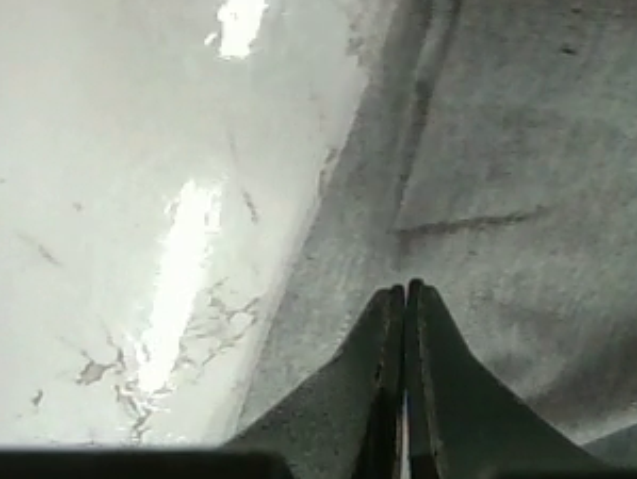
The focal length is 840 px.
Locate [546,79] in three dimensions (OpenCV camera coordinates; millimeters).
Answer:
(34, -24, 122)

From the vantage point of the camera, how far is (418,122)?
0.138 meters

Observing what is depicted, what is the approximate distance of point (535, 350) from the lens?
169 millimetres

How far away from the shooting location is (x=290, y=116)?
149 millimetres

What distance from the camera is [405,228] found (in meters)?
0.155

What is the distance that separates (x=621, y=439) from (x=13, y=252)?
5.40 inches

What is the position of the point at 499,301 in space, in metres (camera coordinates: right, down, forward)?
(0.036, 0.012, 0.163)

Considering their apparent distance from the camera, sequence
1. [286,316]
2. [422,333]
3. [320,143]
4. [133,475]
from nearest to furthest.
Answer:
[133,475] < [422,333] < [320,143] < [286,316]

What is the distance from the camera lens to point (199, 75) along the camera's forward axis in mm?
147

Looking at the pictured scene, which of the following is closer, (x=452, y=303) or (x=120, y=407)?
(x=452, y=303)

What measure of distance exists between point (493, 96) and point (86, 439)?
15.7cm

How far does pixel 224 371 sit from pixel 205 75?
0.267 feet

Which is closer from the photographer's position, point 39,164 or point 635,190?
point 635,190

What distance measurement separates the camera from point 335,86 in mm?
143

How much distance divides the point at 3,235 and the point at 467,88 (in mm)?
108

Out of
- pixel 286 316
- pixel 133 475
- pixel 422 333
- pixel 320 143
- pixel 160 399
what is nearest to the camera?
pixel 133 475

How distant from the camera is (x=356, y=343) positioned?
0.115m

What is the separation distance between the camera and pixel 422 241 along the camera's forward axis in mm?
156

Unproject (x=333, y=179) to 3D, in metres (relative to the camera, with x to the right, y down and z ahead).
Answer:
(0.003, -0.011, 0.156)

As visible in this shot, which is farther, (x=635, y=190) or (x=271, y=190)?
(x=271, y=190)

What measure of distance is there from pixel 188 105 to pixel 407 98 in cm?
4.0

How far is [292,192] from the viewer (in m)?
0.161

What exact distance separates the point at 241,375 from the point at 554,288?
80 millimetres
